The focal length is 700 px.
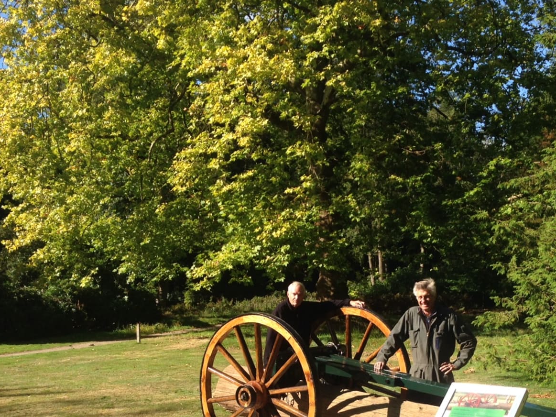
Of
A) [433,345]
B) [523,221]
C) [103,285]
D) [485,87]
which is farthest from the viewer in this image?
[103,285]

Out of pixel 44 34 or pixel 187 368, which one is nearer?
pixel 187 368

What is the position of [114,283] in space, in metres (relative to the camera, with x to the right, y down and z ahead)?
(-7.20, 3.33, 31.52)

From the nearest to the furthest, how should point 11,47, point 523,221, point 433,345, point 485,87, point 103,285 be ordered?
point 433,345, point 523,221, point 485,87, point 11,47, point 103,285

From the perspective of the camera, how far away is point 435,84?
18792 mm

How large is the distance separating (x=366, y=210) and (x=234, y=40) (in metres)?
5.38

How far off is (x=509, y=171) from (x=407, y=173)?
3.01 m

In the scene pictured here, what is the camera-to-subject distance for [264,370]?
660 cm

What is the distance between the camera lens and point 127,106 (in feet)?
67.2

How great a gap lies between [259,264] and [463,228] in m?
5.49

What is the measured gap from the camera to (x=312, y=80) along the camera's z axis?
674 inches

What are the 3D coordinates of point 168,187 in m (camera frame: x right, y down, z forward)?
(-3.37, -0.66, 22.01)

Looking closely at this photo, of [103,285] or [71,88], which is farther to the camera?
[103,285]

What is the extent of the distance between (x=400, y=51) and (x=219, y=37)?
4766mm

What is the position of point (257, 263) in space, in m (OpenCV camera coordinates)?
(-0.53, 1.48, 18.96)

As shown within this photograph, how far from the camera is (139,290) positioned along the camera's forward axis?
31872 millimetres

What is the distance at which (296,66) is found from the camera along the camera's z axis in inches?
650

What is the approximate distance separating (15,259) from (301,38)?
68.9 ft

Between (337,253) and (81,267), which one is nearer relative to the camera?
(337,253)

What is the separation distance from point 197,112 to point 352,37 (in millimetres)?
4908

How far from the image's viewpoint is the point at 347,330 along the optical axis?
763cm

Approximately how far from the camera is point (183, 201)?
20.1 metres

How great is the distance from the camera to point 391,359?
595 inches
